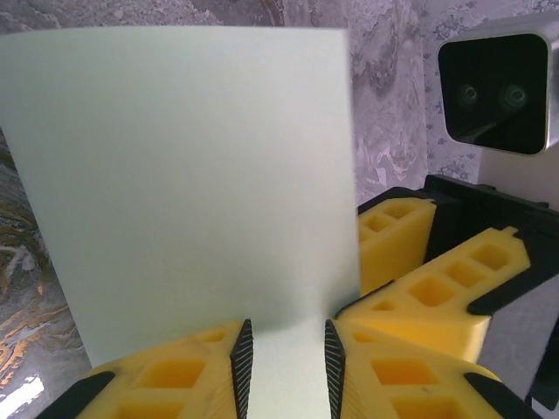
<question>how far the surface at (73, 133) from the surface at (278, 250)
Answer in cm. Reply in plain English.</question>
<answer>Measured in 3D, the distance from the surface at (73, 133) to the surface at (278, 250) is 5.9 centimetres.</answer>
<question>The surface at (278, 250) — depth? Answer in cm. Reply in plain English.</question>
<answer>Seen from the camera, the surface at (278, 250) lies at a depth of 9.8 centimetres.</answer>
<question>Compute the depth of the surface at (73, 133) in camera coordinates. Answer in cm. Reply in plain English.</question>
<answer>The range from the camera to the surface at (73, 133) is 7.8 centimetres.</answer>
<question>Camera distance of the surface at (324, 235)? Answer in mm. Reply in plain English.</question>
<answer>From the viewpoint of this photo, the surface at (324, 235) is 103 millimetres away.</answer>
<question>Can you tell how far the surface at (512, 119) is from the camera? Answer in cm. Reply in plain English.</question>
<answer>The distance from the camera to the surface at (512, 119) is 12.0 centimetres.</answer>
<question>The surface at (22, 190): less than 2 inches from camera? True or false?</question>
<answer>false</answer>
